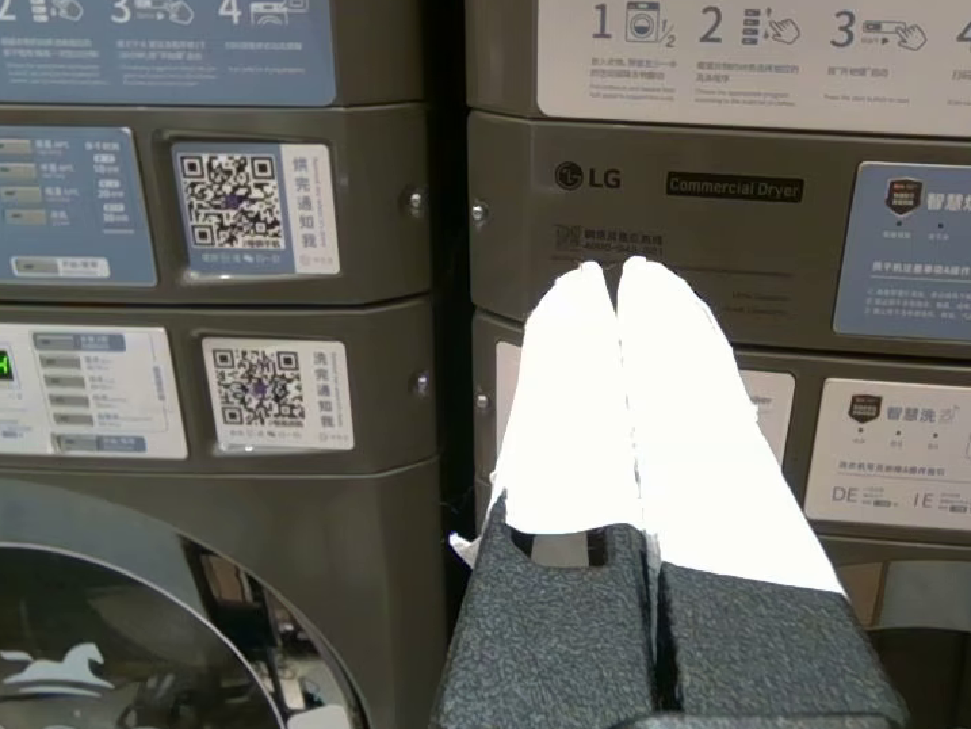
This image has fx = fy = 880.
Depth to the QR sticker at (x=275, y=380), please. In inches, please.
24.2
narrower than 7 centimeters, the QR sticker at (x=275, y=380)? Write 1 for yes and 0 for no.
0
